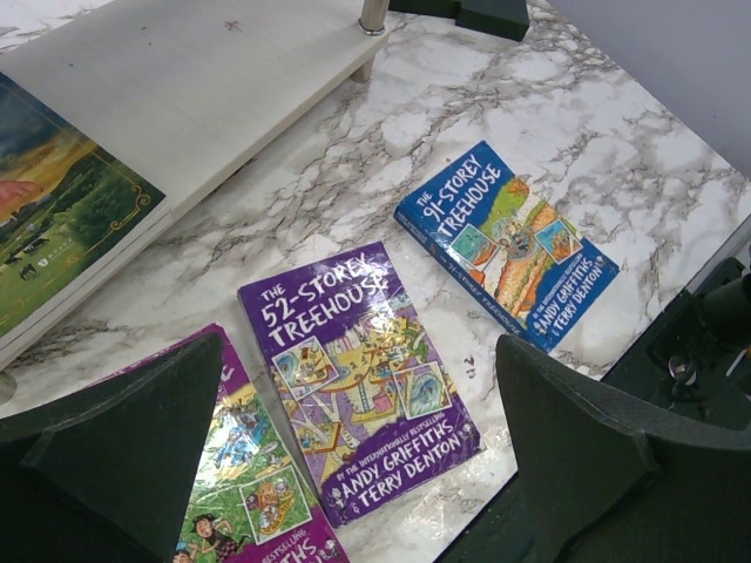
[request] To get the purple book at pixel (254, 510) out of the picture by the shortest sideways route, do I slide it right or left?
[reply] Left.
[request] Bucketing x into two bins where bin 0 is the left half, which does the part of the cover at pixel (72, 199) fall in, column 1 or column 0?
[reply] Column 0.
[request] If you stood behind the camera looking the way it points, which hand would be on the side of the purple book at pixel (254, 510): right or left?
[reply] Left.
